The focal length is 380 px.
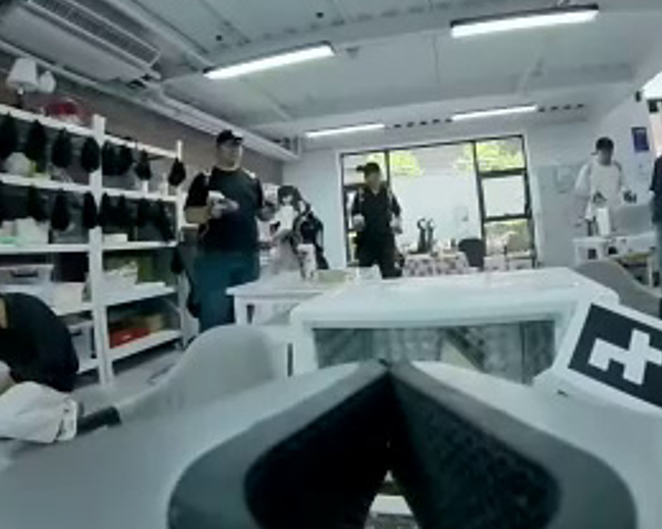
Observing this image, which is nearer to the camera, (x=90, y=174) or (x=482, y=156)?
(x=90, y=174)

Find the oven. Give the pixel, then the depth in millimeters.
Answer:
[421, 324], 481 millimeters

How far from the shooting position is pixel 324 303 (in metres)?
0.564

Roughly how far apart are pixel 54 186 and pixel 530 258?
517.2 cm

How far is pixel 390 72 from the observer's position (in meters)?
3.974

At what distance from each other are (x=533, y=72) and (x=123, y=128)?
4791 millimetres

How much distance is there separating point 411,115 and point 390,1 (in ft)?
6.258

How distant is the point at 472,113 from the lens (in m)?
4.313

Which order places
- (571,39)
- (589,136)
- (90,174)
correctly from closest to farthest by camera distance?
(90,174) < (571,39) < (589,136)

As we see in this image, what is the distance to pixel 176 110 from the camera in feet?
13.155

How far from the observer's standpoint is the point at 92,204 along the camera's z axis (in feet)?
8.763

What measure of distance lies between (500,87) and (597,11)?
199.6cm

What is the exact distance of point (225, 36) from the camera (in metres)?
3.147

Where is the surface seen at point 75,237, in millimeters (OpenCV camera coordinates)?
(-1866, -120, 2612)

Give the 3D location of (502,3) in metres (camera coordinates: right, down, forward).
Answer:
(1.449, -2.177, 2.548)

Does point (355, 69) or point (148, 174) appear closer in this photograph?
point (148, 174)

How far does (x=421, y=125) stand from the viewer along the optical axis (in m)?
4.556

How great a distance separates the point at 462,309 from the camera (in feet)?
1.532
